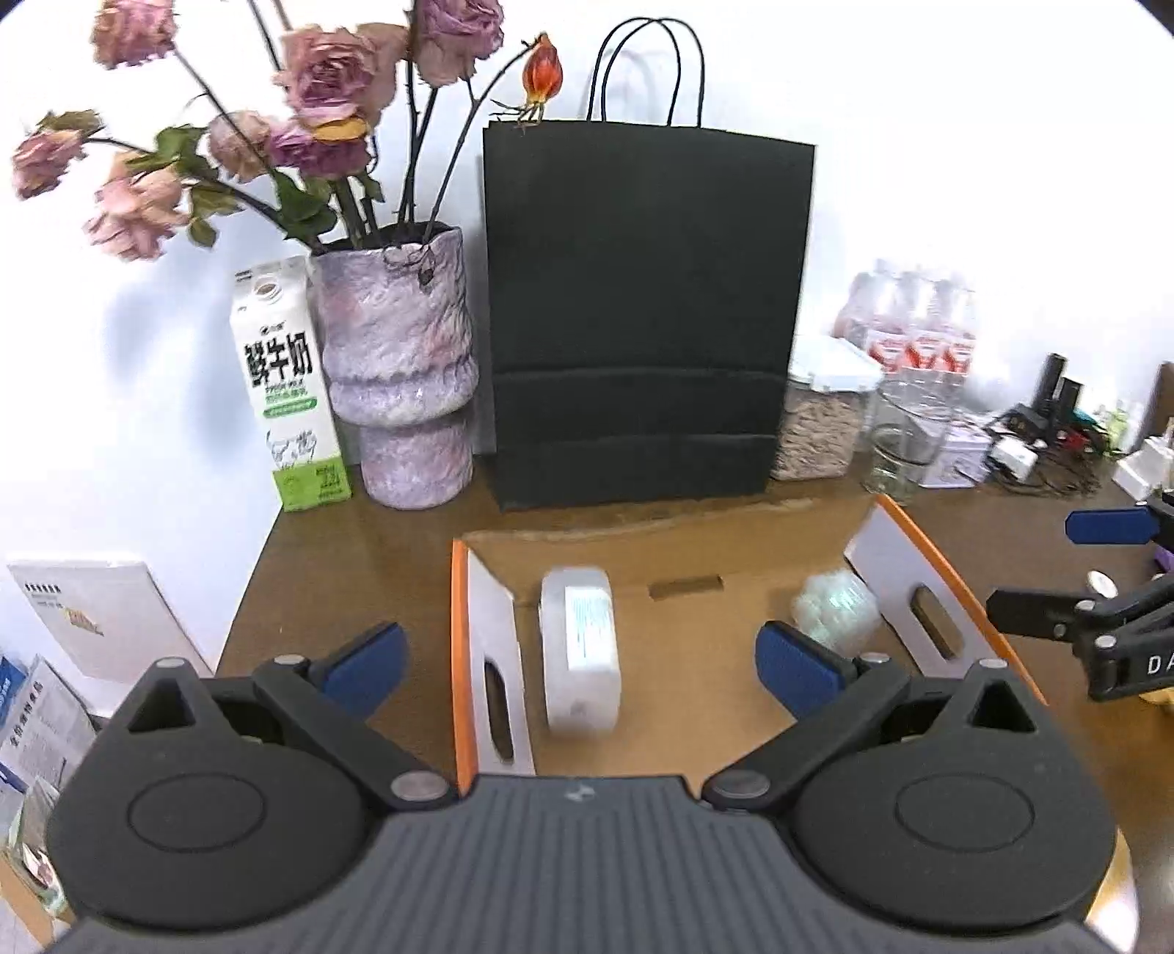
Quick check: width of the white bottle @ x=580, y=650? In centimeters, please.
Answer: 4.2 centimeters
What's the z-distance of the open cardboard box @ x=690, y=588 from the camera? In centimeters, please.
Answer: 40.8 centimeters
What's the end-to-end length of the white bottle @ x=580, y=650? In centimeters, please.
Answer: 10.2 centimeters
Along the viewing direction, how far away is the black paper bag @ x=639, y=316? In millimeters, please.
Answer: 417 millimeters
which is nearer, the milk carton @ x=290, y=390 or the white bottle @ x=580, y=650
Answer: The white bottle
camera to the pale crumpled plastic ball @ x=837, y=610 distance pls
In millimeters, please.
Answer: 327 millimeters
